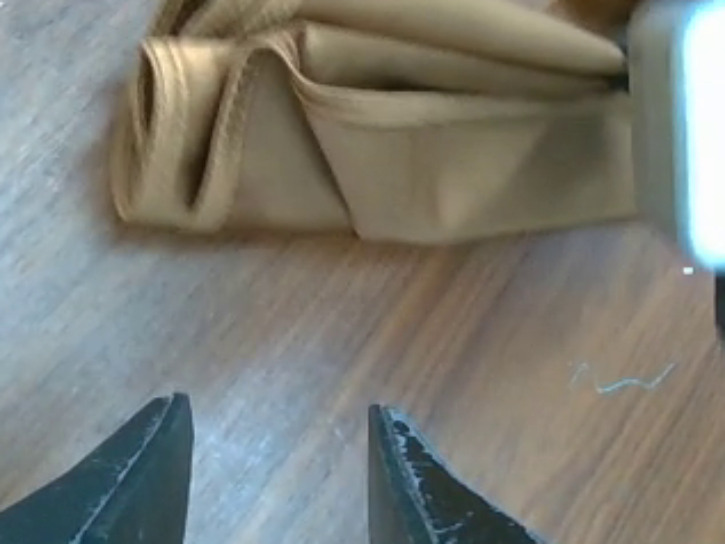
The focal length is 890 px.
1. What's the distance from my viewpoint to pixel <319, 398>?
About 25.8 cm
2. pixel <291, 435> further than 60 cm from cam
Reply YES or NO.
NO
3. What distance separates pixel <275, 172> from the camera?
About 24.6 cm
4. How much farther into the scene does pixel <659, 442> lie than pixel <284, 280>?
About 6.3 cm
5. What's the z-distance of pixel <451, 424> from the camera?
About 27.9 cm
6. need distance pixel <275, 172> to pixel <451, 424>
About 9.7 cm
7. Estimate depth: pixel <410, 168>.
About 25.9 cm
